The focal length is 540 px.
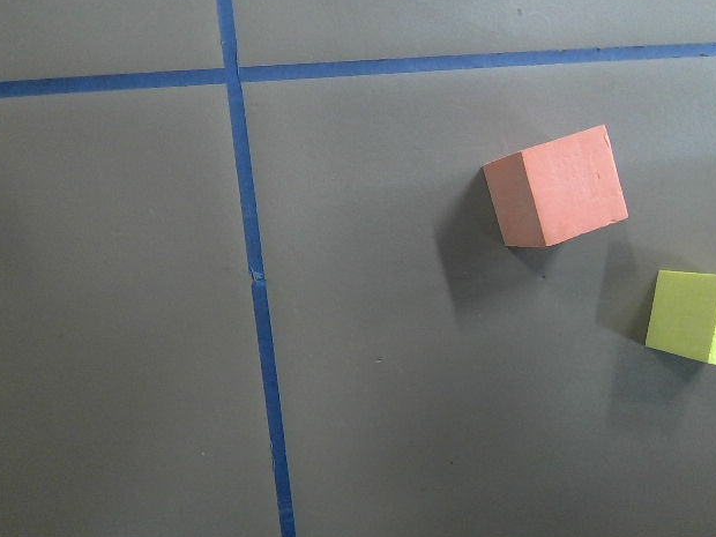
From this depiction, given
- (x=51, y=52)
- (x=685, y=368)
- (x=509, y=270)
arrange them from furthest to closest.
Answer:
1. (x=685, y=368)
2. (x=509, y=270)
3. (x=51, y=52)

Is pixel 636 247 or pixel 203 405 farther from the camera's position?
pixel 636 247

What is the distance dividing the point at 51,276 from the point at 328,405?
197 mm

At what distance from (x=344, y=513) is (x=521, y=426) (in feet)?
0.468

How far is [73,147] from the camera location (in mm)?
335

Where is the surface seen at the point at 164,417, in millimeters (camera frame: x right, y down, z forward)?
(-127, 98, 352)

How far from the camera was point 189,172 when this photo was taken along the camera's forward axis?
0.347 meters

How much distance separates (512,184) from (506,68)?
3.68 inches

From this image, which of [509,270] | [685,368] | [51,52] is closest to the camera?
[51,52]

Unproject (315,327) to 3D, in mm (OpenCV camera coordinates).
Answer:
(-29, 40, 366)

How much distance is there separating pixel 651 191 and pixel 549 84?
0.371ft

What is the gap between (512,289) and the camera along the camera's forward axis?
0.389 meters

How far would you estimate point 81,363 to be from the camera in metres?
0.342

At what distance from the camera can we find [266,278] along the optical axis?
0.359 meters

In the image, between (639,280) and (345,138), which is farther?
(639,280)

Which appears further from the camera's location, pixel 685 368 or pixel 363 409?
pixel 685 368

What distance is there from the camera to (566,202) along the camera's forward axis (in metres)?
0.329

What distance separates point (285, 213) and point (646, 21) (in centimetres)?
30.0

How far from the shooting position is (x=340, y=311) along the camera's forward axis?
1.208 feet

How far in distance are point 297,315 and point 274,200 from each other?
79mm

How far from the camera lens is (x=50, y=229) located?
33.5cm

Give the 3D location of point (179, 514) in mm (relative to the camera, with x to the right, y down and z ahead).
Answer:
(-119, 164, 357)

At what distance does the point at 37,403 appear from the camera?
0.339 metres
